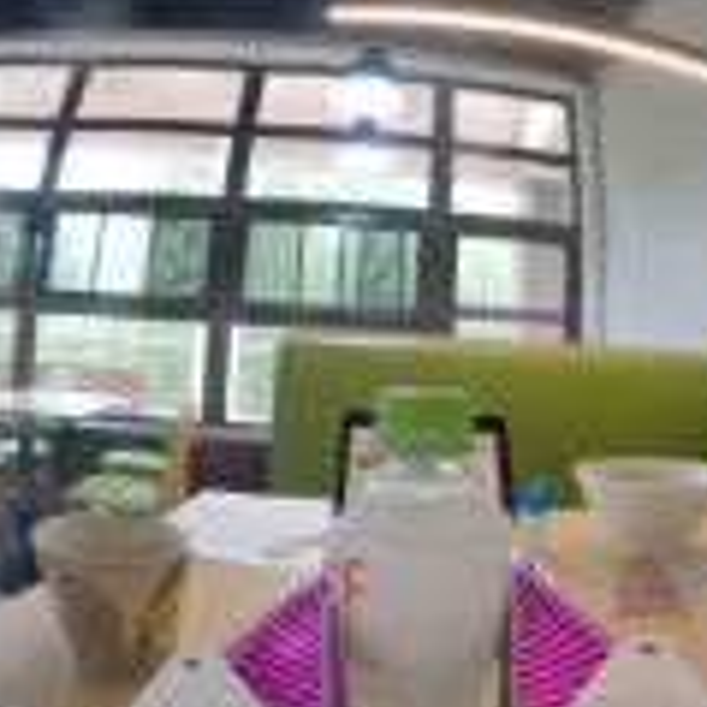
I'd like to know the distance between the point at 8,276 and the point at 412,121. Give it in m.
~2.78 meters
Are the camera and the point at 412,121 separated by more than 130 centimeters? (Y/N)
Y.
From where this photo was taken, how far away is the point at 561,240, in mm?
The depth is 2949 millimeters.
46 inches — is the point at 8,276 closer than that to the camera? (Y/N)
N.
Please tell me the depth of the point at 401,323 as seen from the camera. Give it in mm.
It's about 2970 millimeters away.
